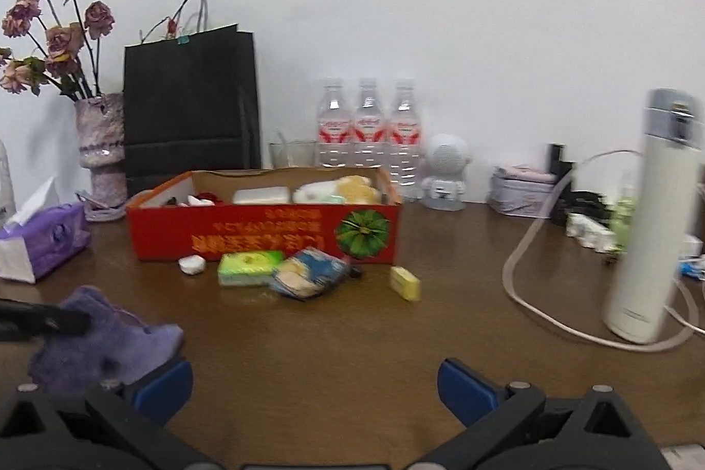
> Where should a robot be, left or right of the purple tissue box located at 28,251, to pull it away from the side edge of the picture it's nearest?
right
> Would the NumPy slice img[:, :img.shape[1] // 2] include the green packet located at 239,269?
yes
